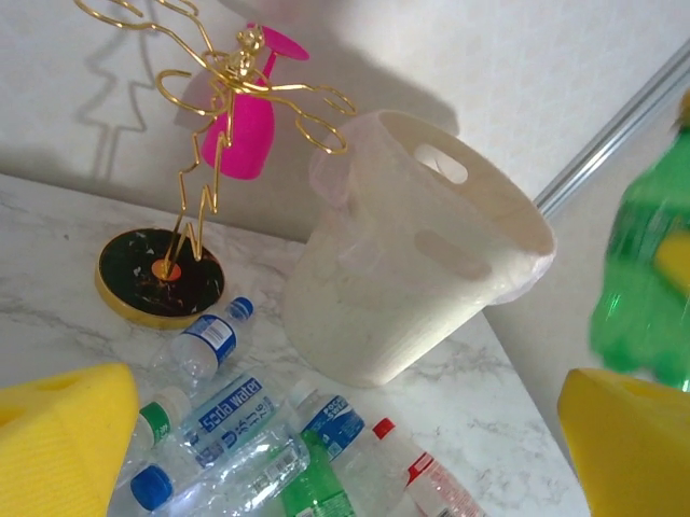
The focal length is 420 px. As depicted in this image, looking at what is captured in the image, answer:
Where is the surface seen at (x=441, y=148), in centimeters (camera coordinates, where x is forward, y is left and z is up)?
(60.9, -14.2, 15.7)

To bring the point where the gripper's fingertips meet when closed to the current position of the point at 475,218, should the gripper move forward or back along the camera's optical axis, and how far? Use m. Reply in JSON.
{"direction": "forward", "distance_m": 0.301}

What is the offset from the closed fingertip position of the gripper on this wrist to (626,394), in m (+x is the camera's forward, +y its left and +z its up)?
(-0.018, -0.051, 0.004)

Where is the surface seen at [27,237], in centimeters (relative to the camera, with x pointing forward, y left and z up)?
(49.2, 37.3, 2.3)

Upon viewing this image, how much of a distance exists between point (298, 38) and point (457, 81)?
0.824ft

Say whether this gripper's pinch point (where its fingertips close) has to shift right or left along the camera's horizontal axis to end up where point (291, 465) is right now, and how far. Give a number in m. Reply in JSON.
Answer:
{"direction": "left", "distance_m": 0.046}

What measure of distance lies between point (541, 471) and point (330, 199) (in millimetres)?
552

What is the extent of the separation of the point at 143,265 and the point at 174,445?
0.236 m

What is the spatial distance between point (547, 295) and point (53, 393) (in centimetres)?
91.7

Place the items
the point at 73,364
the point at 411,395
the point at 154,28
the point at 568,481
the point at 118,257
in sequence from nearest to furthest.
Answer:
1. the point at 73,364
2. the point at 154,28
3. the point at 118,257
4. the point at 411,395
5. the point at 568,481

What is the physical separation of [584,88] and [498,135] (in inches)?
6.23

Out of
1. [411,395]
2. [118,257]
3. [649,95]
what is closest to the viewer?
[118,257]

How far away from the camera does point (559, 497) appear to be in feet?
2.083

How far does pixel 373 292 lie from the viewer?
469 mm

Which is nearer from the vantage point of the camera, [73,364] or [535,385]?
[73,364]

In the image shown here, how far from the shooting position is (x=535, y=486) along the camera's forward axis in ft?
2.051

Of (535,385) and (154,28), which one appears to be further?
(535,385)

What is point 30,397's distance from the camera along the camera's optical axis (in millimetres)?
75

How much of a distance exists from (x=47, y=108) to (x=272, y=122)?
27.5 centimetres

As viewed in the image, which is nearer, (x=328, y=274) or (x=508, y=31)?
(x=328, y=274)

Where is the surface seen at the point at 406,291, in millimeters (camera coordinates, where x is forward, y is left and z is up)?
(445, -67, -36)

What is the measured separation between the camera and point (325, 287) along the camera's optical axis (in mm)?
513

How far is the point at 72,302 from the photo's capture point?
0.466 m

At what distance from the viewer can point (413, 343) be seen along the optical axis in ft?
1.697

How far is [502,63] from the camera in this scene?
62.8 centimetres

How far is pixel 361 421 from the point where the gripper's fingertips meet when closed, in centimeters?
41.0

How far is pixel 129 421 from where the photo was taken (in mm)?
94
